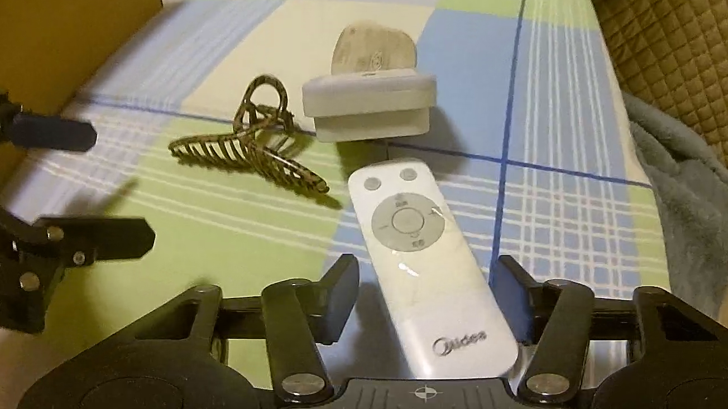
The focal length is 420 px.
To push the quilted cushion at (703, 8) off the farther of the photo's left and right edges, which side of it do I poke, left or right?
right
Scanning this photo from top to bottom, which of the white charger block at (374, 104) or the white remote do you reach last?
the white remote
